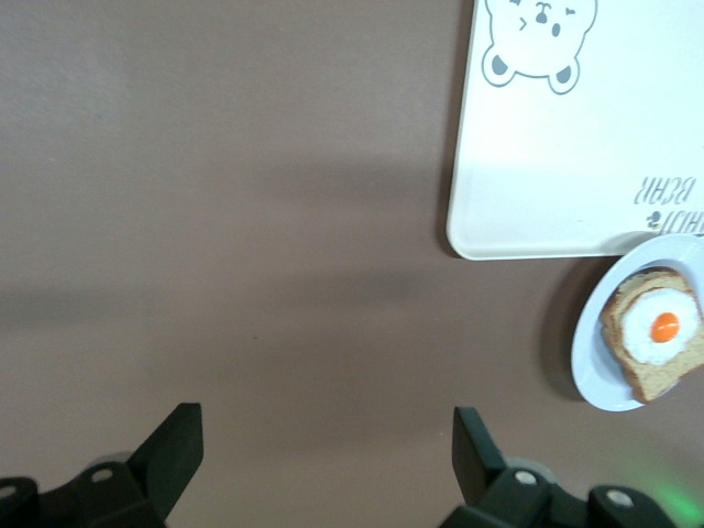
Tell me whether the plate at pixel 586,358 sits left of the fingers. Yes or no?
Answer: no
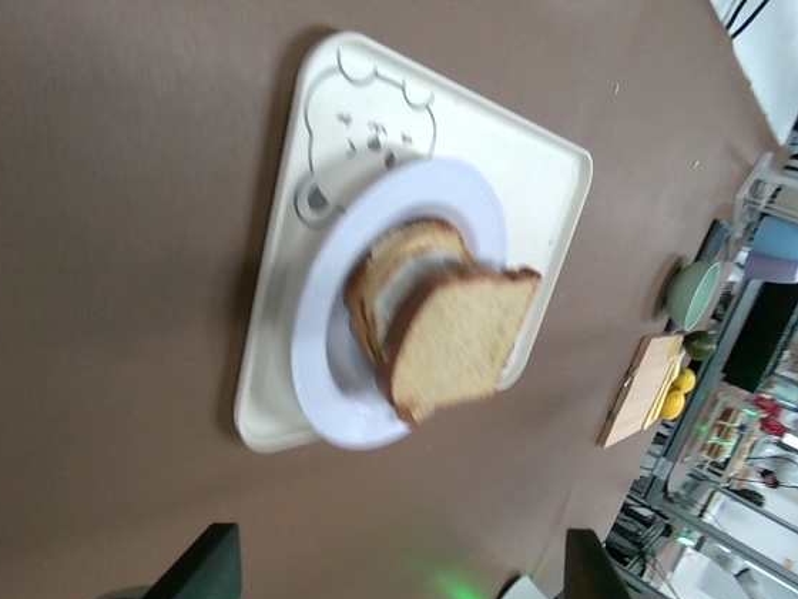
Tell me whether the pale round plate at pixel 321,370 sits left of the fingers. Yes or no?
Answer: yes
